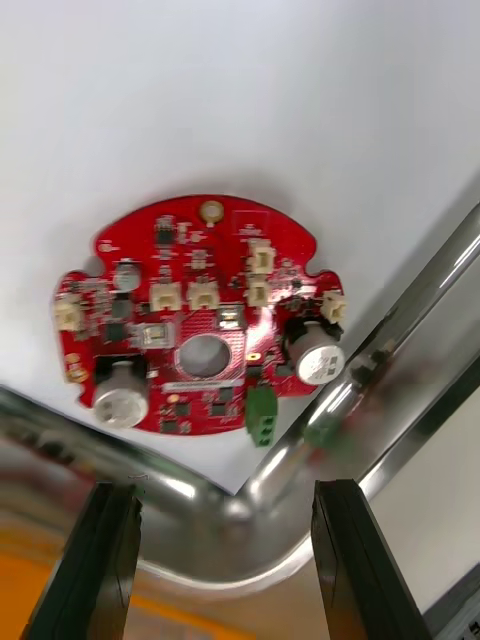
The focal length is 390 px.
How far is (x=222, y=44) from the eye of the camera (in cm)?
10.9

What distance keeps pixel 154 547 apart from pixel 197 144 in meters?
0.14

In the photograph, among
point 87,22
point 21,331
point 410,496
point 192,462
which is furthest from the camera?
point 410,496

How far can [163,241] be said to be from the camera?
110 mm

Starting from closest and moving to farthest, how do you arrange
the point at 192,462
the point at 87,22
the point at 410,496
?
the point at 87,22 → the point at 192,462 → the point at 410,496

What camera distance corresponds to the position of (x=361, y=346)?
0.489 ft

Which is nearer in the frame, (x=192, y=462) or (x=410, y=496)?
(x=192, y=462)

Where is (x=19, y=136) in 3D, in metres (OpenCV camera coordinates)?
(-0.058, -0.048, 0.108)

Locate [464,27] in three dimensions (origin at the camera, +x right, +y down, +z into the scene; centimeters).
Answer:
(7.1, -8.6, 11.8)

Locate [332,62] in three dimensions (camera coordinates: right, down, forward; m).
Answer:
(0.030, -0.073, 0.115)

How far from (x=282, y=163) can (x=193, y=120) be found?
0.03 m

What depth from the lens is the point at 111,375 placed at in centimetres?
12.0

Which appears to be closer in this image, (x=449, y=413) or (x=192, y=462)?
(x=449, y=413)

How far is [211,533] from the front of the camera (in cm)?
15.0

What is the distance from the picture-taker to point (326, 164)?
0.12 metres

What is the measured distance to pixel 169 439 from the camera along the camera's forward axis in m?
0.15

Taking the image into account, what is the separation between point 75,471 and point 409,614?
111 mm

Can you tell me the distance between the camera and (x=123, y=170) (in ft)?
0.38

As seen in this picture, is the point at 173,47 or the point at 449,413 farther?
the point at 449,413

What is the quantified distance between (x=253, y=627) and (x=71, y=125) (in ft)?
0.79

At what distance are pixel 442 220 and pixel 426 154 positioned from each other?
0.079 feet

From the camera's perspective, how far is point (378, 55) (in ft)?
0.38
